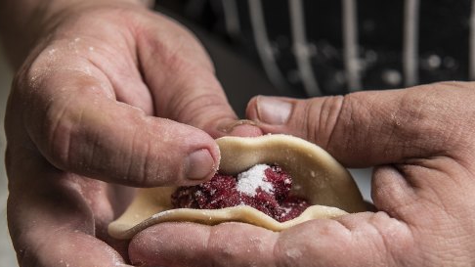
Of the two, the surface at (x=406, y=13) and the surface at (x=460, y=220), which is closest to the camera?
the surface at (x=460, y=220)
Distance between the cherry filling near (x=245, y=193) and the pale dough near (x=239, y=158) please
12 mm
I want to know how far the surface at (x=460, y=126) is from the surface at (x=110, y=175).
103 mm
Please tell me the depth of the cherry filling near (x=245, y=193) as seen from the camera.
274 mm
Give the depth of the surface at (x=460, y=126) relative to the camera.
257 mm
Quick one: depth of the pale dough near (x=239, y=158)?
278 mm
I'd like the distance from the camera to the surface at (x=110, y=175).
251 mm
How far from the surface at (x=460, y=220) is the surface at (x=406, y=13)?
132 mm
